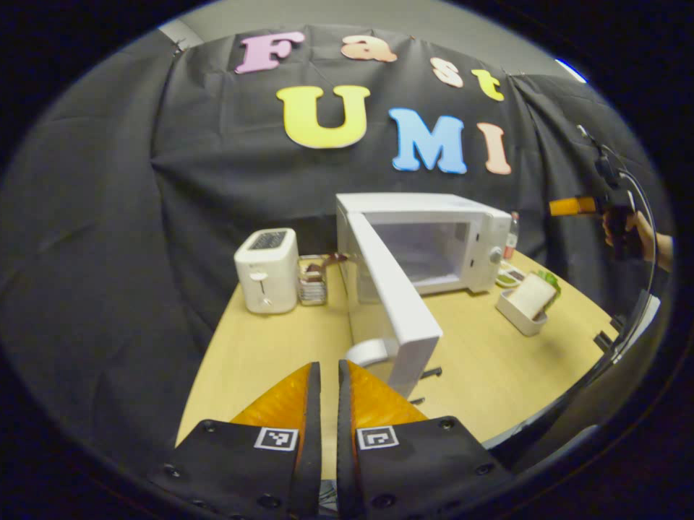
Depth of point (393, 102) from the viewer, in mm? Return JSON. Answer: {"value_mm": 721}
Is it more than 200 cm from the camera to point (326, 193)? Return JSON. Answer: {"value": false}
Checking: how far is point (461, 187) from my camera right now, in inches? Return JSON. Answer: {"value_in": 35.8}
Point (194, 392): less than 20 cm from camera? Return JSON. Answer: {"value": false}
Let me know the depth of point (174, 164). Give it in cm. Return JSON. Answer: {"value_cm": 59.8}
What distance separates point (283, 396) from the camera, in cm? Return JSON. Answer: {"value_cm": 9.3}
